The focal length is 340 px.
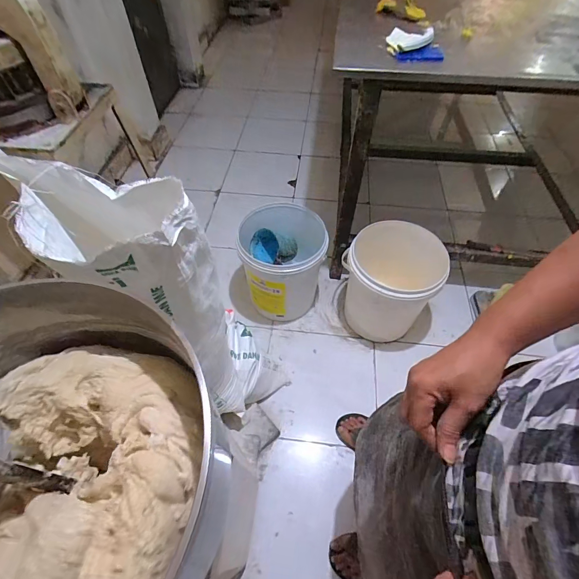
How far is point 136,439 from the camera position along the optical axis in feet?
1.594

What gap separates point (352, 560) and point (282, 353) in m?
0.650

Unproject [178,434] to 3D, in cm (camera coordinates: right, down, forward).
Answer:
(-15.9, 20.6, 48.5)

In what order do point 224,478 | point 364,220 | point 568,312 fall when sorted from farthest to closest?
1. point 364,220
2. point 224,478
3. point 568,312

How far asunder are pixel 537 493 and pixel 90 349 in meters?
0.624

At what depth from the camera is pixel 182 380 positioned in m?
0.567

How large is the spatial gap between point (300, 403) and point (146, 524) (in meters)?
0.822

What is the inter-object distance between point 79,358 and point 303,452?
0.786 m

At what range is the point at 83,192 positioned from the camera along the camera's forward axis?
0.602 meters

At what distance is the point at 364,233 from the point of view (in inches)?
45.76

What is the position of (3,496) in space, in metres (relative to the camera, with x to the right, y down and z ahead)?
(-0.383, 0.277, 0.456)

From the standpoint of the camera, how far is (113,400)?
51.0 cm

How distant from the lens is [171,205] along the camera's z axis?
591 millimetres

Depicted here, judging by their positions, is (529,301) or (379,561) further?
(379,561)

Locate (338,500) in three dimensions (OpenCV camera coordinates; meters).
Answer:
(0.150, 0.645, 1.043)

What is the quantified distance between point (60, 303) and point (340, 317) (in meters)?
1.057

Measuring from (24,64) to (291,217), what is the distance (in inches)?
33.44

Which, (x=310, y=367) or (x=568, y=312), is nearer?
(x=568, y=312)

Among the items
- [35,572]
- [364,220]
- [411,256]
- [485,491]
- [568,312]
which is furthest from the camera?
[364,220]

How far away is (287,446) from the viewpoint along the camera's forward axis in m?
1.103

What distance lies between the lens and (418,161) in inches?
72.19

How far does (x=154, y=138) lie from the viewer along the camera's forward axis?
2173mm

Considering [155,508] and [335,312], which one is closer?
[155,508]
